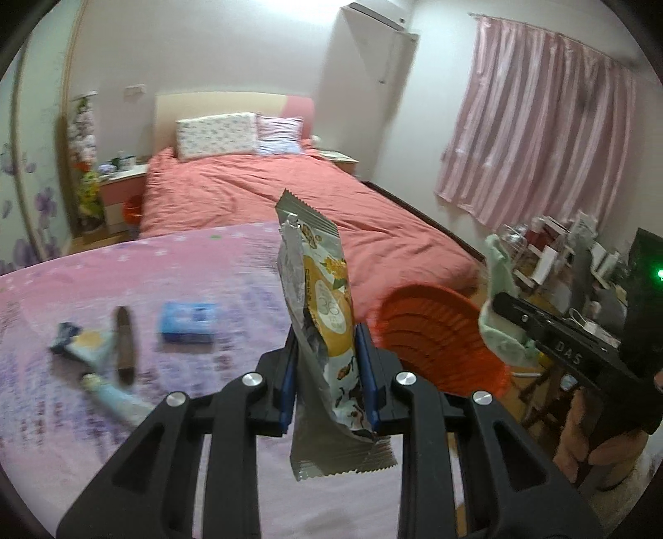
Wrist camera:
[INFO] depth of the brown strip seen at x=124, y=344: 0.232 meters
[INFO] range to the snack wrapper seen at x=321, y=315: 0.097 meters
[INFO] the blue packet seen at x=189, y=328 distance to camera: 0.270 meters
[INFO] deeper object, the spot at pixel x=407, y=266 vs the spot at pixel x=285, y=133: The spot at pixel x=285, y=133
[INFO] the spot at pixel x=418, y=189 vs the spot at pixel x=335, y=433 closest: The spot at pixel x=335, y=433
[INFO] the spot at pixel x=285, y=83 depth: 1.916 meters
